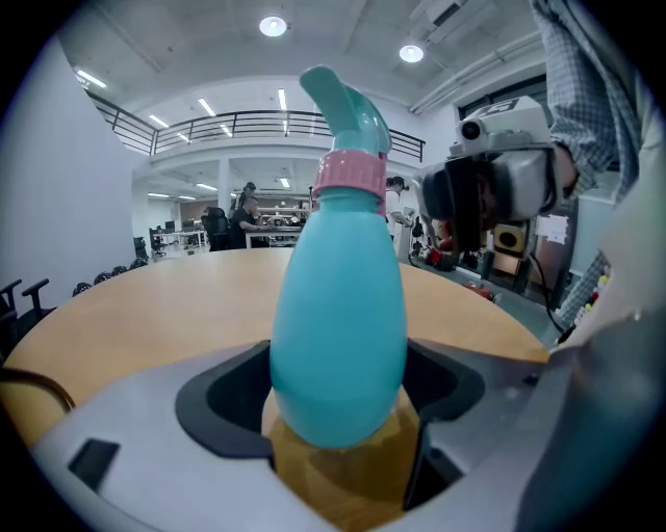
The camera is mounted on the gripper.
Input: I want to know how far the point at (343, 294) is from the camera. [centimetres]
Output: 5.8 centimetres
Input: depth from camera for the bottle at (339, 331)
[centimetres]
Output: 5.6 centimetres
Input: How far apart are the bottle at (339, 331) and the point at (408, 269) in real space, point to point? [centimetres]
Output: 47.7 centimetres
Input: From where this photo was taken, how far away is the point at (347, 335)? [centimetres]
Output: 5.6 centimetres
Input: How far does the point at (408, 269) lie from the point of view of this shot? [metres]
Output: 0.473 metres
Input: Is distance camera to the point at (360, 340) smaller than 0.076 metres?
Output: Yes
